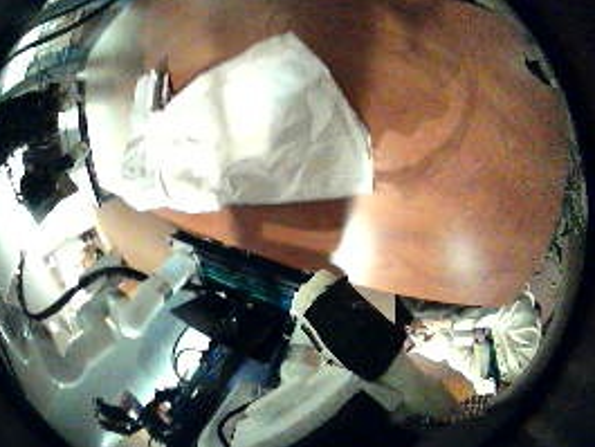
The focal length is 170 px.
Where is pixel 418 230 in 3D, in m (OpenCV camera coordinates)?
(0.169, 0.012, 0.211)

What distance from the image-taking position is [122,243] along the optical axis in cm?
278.7

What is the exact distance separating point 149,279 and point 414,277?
64.2cm

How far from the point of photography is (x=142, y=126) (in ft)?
0.647

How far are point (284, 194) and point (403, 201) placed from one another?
15.4 cm

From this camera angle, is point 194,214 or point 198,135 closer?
point 198,135

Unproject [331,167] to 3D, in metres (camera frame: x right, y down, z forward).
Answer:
(0.039, -0.062, 0.183)

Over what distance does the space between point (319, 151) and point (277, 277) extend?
34.0 cm

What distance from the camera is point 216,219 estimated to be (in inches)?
11.85

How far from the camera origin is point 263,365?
0.375 metres

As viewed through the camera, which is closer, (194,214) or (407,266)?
(407,266)

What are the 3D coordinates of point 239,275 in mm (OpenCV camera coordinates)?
(-168, 155, 471)

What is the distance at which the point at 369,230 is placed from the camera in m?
0.232

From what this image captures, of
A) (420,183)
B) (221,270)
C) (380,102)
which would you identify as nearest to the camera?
(380,102)

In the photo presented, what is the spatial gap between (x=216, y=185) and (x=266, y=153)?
0.095m

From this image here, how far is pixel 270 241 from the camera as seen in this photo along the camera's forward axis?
291 millimetres

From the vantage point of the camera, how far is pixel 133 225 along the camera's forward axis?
2041mm

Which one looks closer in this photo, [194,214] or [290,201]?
[290,201]

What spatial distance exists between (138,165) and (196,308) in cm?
50.6

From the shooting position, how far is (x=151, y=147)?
0.721ft

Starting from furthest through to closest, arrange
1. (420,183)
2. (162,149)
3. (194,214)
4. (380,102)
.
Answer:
(194,214) → (162,149) → (420,183) → (380,102)

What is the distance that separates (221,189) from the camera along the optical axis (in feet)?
0.755

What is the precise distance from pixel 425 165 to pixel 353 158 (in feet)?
0.307
